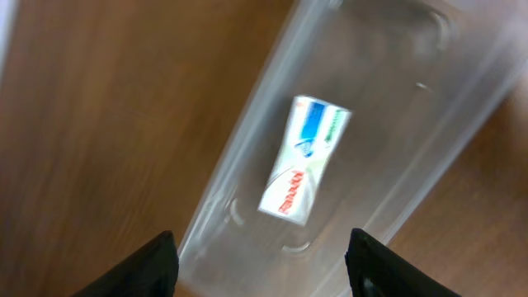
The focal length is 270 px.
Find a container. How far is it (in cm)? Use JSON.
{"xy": [415, 62], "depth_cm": 24.7}
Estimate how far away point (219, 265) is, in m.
0.339
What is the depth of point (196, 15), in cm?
27.4
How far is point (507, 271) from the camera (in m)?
0.275
